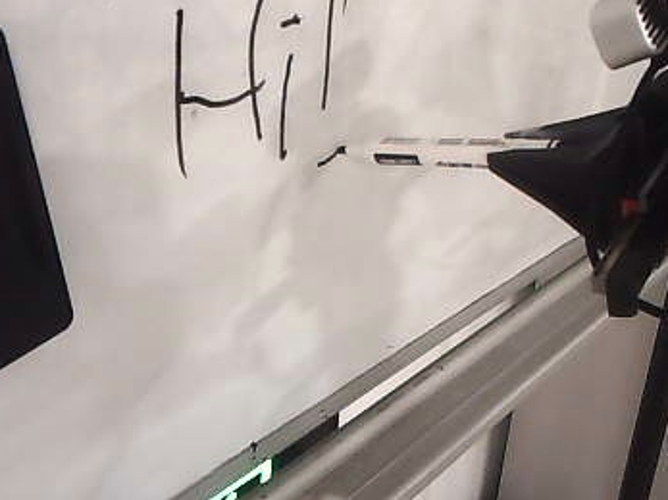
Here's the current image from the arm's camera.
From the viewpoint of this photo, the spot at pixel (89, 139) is 35 cm away.
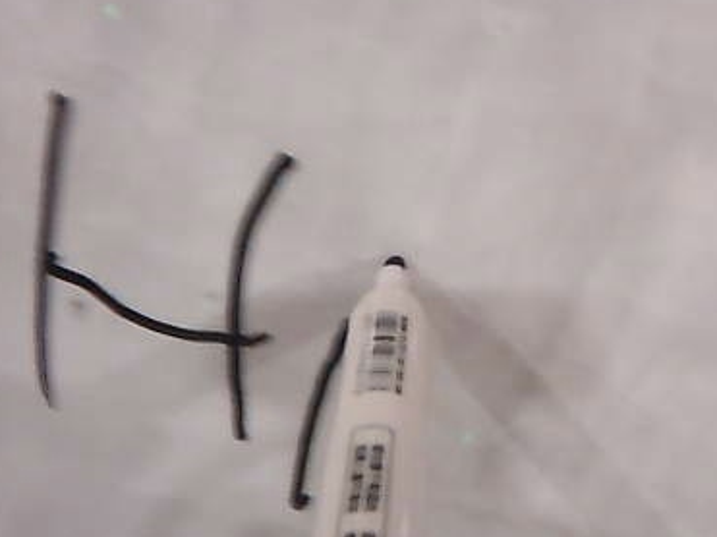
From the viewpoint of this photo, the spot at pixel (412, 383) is 14 cm away.
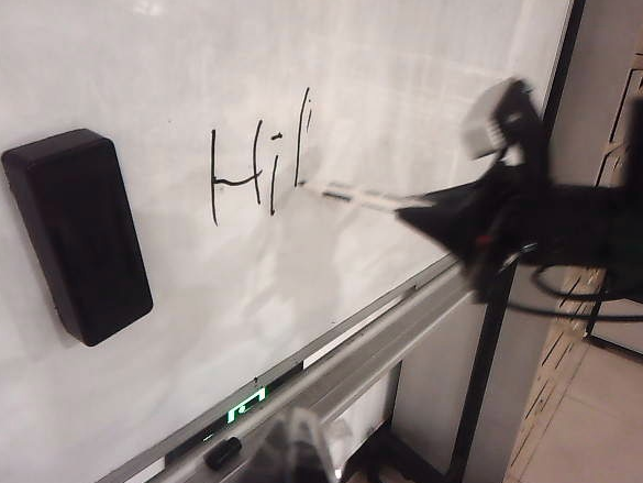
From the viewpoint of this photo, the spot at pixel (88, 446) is 38 cm away.
